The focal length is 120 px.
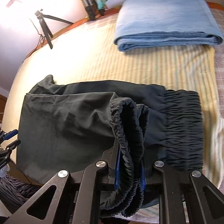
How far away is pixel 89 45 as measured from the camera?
0.316 meters

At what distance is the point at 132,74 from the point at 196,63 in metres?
0.131

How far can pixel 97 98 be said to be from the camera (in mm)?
198

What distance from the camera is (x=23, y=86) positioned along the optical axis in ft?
1.523

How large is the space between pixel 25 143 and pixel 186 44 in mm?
483

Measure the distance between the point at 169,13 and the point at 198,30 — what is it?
0.085m

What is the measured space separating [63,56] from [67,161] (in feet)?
1.056

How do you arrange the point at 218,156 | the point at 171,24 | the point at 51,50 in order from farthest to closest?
the point at 51,50, the point at 171,24, the point at 218,156

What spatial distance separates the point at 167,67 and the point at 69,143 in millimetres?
244

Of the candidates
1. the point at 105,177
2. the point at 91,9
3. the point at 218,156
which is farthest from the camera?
the point at 91,9

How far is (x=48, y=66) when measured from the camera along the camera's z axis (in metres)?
0.388

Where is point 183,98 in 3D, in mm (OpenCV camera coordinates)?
(98, -19, 148)

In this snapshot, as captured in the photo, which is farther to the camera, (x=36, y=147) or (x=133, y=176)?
(x=36, y=147)

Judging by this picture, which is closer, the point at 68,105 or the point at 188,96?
the point at 188,96

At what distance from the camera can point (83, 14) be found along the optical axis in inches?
15.67

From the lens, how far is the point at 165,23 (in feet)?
0.639

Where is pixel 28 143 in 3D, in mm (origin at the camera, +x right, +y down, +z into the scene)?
(-246, 91, 289)

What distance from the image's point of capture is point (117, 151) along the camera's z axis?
91mm

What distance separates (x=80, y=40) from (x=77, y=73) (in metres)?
0.138

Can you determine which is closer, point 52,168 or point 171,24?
point 171,24

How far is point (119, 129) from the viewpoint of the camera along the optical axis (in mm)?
83

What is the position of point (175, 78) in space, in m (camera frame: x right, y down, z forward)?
(0.113, -0.061, 0.195)

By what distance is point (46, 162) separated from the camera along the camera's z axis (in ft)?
0.825
